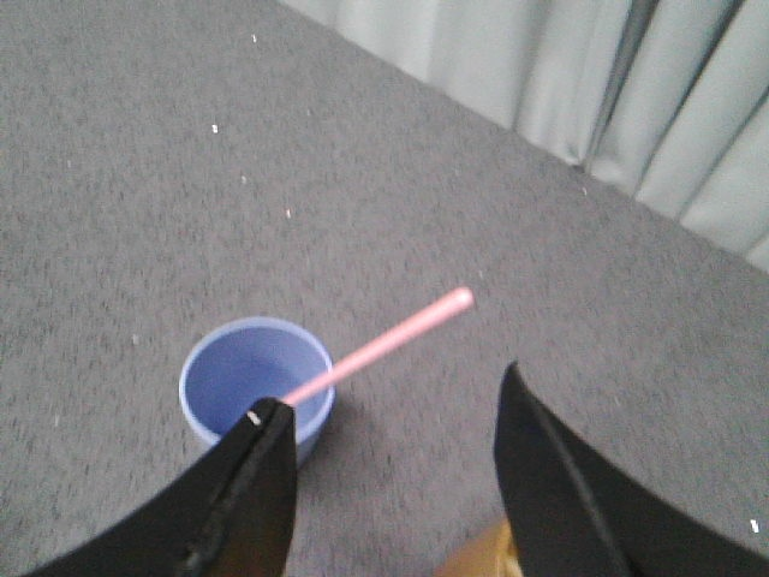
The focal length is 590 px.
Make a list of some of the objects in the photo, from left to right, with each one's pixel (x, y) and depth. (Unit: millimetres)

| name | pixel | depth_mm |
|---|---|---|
| blue cup | [242, 362] | 344 |
| pink stick | [460, 299] | 276 |
| white curtain | [663, 102] | 534 |

